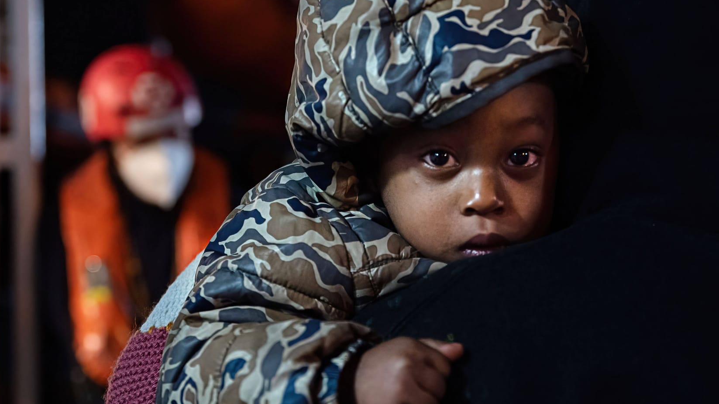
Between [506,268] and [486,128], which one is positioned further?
[486,128]

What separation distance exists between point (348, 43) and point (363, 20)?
0.08ft

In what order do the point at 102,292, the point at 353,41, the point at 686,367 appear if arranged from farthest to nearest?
the point at 102,292, the point at 353,41, the point at 686,367

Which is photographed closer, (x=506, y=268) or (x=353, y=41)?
(x=506, y=268)

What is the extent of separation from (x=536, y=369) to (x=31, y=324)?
2.45m

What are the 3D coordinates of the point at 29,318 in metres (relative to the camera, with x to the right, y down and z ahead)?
(-1.18, 0.42, 2.56)

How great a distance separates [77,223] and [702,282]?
2415 mm

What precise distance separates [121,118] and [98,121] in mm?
86

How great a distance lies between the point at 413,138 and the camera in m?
0.72

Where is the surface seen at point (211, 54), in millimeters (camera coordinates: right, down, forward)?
(-551, -547, 2674)

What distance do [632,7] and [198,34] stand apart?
223cm

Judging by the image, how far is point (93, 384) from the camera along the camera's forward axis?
8.33 feet

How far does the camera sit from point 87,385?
2.54m

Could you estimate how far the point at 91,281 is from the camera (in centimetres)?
252

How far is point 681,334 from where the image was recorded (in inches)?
19.4

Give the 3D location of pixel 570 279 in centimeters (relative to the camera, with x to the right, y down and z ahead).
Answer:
(15, 6, 52)

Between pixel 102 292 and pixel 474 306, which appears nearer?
pixel 474 306

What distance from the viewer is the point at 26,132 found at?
2565 millimetres

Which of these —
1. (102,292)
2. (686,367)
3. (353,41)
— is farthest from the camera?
(102,292)

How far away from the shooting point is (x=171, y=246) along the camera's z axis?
2594 millimetres

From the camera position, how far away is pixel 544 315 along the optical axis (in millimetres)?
506

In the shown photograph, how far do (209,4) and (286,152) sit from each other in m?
0.61

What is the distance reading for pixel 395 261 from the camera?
72 cm
